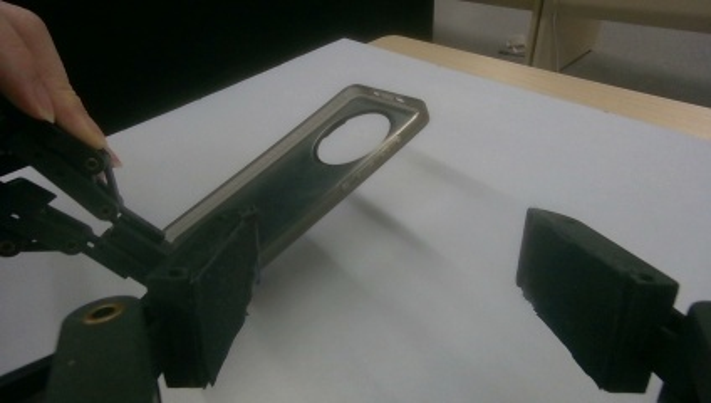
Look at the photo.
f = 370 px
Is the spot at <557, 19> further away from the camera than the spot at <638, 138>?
yep

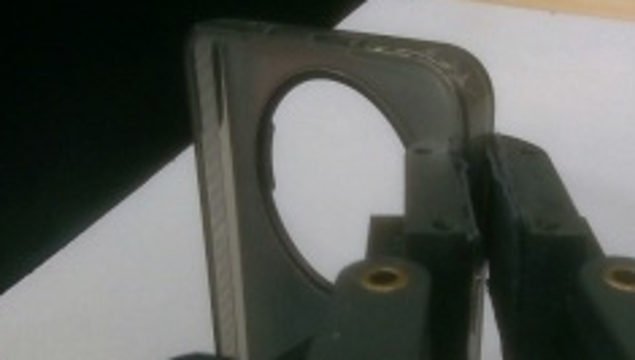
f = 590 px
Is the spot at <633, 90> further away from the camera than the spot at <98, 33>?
nope

